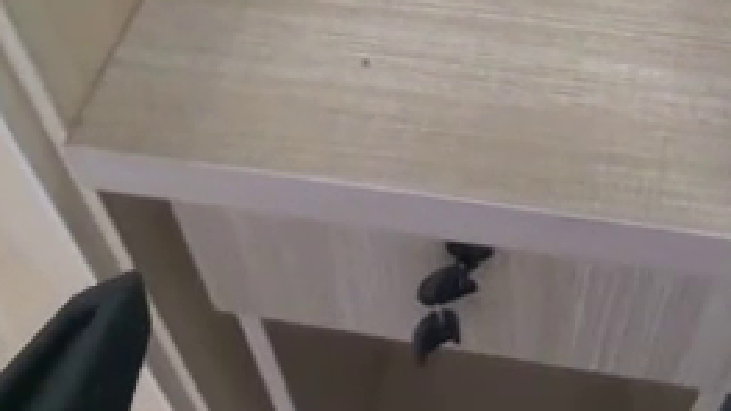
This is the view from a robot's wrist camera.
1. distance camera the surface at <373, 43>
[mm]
It's about 378 mm away.
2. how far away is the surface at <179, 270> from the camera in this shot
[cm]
It's about 46.2 cm away.
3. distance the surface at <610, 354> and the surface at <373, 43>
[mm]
About 174 mm.
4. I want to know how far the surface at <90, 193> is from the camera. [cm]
Roughly 38.5 cm.
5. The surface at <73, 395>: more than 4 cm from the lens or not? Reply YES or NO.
YES.
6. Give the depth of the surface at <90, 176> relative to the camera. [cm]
That's 36.6 cm.
